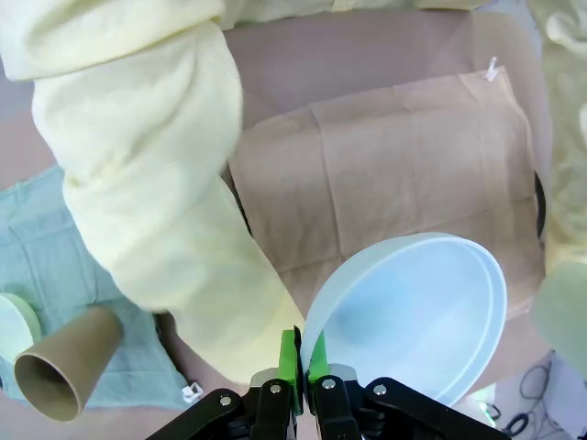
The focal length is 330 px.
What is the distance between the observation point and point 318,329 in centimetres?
13.5

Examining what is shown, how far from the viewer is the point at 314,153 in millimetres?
362

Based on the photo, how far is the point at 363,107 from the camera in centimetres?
37.5

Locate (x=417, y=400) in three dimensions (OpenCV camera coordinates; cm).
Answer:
(4.6, 6.1, 10.1)

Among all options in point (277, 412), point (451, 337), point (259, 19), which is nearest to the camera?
point (277, 412)

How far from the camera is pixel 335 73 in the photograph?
14.63 inches

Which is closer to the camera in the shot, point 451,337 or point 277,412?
point 277,412

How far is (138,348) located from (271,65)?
39.1 cm

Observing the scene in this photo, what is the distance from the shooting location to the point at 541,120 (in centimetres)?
41.4

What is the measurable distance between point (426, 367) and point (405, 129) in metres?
0.28

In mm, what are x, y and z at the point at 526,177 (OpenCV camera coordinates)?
(349, -73, 398)

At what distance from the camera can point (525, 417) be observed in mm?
1455

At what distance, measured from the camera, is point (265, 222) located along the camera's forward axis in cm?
36.8

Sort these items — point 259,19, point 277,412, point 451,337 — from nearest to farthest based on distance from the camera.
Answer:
point 277,412 → point 451,337 → point 259,19

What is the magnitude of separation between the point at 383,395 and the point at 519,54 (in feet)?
1.85

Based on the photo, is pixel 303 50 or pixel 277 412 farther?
pixel 303 50

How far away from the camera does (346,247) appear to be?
1.257 ft

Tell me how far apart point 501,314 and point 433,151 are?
0.27 meters

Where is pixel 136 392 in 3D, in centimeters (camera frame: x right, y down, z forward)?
(-21.7, 23.5, 39.8)

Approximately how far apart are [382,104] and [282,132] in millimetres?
131

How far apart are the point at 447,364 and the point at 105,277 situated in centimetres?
37.3

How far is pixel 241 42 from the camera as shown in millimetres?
347
